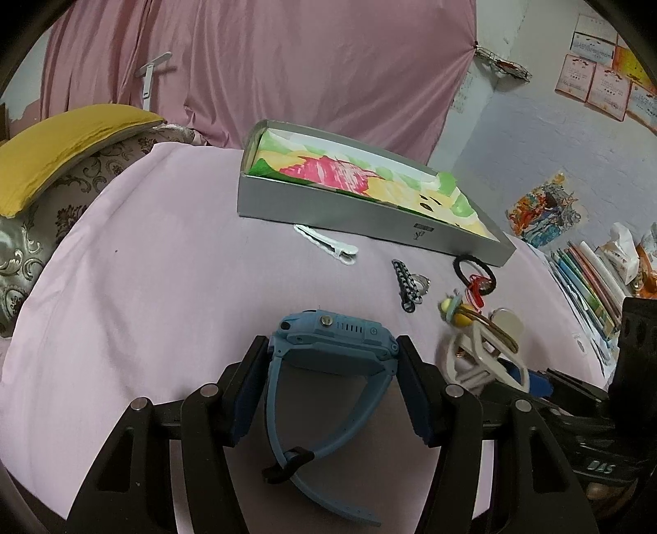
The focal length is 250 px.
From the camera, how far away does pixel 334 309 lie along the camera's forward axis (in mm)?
159

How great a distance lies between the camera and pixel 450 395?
69mm

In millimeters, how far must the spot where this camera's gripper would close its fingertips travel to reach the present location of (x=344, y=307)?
37

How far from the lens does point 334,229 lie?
0.216 meters

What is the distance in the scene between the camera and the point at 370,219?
8.24 inches

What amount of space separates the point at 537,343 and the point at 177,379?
1.105ft

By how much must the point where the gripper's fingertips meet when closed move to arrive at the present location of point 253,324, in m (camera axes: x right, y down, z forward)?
(-0.041, -0.009, 0.002)

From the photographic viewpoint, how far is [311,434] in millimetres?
101

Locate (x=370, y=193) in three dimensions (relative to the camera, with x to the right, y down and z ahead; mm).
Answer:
(50, -104, 301)

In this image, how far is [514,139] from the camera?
0.861 metres

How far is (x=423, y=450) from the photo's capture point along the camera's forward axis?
0.107 m

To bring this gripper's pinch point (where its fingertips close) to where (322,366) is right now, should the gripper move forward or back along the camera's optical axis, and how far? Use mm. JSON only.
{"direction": "back", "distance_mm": 25}

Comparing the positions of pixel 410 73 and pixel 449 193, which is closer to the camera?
pixel 449 193

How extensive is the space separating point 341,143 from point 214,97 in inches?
38.13

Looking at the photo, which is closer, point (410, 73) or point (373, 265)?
point (373, 265)

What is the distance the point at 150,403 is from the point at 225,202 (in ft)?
0.584

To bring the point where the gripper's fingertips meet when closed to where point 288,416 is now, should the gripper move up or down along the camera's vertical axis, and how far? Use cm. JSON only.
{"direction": "down", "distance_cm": 3.0}

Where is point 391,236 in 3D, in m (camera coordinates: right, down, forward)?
(0.057, -0.038, 0.229)

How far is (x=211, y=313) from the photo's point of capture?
12.7cm

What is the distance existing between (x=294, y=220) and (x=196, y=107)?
1198 millimetres

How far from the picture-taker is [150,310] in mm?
112

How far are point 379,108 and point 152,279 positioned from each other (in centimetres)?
127.1

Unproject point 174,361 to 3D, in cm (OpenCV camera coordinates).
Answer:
(-7.5, 4.1, 10.1)

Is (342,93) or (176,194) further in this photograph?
(342,93)

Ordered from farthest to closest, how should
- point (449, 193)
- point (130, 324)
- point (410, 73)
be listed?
1. point (410, 73)
2. point (449, 193)
3. point (130, 324)

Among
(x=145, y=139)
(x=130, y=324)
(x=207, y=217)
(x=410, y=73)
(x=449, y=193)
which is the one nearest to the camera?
(x=130, y=324)

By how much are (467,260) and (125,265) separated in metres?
0.335
